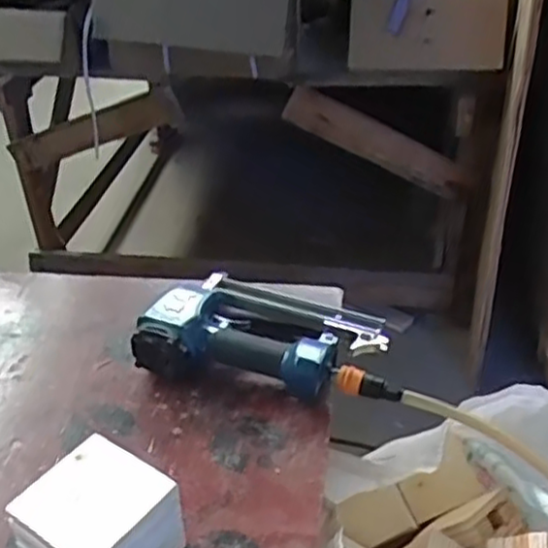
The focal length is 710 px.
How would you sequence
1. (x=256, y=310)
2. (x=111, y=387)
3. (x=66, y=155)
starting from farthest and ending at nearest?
(x=66, y=155), (x=256, y=310), (x=111, y=387)

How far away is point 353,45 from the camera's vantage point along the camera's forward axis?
50.69 inches

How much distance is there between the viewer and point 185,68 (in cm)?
140.0

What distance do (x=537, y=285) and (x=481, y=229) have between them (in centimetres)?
18.3

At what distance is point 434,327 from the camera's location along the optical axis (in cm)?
167.4

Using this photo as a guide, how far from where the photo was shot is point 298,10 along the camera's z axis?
1.379 meters

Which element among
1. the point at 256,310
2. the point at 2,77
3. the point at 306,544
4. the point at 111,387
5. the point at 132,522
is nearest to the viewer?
the point at 132,522

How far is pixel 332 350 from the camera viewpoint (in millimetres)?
708

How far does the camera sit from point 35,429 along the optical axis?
65.6 cm

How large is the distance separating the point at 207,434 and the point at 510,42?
842 mm

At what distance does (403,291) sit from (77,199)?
78.7cm

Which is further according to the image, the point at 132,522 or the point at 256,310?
the point at 256,310

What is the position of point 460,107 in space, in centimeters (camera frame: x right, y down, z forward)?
(34.5, -30.6, 134.2)

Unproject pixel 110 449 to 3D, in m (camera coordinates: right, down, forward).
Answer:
(-0.126, 0.135, 0.536)

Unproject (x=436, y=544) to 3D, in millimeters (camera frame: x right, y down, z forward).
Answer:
(168, 279, 705)

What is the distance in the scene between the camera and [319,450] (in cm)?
63.2

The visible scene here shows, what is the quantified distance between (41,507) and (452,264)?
1.408 metres

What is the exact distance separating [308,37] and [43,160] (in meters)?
0.638

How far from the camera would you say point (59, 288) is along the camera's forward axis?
0.815m

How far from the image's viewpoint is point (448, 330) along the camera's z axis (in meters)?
1.673

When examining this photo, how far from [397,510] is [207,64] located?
2.979ft

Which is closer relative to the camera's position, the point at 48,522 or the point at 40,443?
the point at 48,522

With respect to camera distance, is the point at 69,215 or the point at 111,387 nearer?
the point at 111,387
